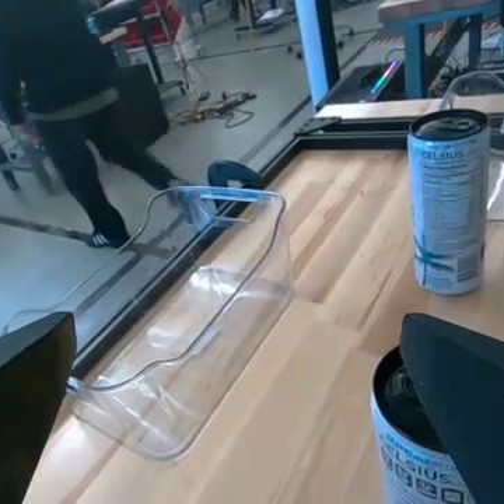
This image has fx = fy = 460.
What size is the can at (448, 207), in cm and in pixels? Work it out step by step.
Actual size ≈ 15.8 cm
Opposite edges: (448, 111), (448, 294)
Size in the image = 294 - 111 = 183 px
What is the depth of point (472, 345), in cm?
8.5
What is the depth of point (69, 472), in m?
0.379
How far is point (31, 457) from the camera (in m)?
0.086
